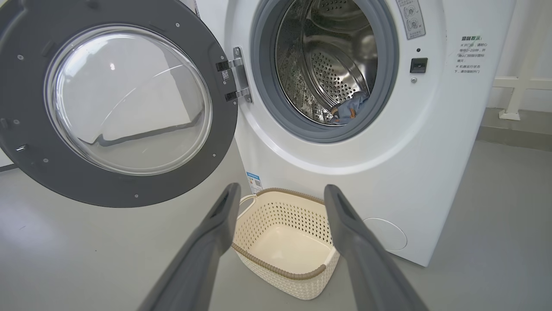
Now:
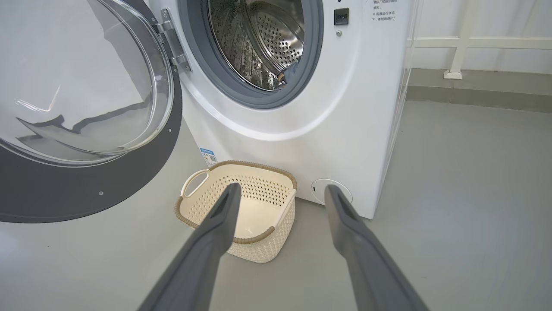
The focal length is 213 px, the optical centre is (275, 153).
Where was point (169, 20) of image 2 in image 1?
[240, 57]
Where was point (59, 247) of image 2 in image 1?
[105, 254]
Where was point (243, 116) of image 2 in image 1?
[296, 147]
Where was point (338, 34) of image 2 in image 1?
[413, 81]
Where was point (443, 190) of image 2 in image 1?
[506, 241]
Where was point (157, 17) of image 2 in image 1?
[228, 55]
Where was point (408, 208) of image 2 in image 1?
[467, 258]
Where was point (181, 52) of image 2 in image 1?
[245, 86]
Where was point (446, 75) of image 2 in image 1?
[501, 115]
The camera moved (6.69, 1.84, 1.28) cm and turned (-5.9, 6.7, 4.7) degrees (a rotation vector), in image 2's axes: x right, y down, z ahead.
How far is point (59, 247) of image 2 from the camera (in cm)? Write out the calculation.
In image 1: (105, 254)
Lens distortion: too large to triangulate
Depth by eye ≈ 63.5 cm
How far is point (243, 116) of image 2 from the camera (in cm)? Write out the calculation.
In image 1: (296, 147)
Lens distortion: small
Corrected for the turn = (296, 147) rotated by (5.9, -6.7, -4.7) degrees = (270, 124)
Shift in x = 270 - 243 = 27 px
Pixels from centre = 270 - 275 = -5 px
Depth = (focal length × move right - pixels from centre × move ahead) / shift = (213 × 6.69 - (-5) × 1.28) / 27 = (1424.97 - (-6.4)) / 27 = 1431.37 / 27 = 53.0 cm
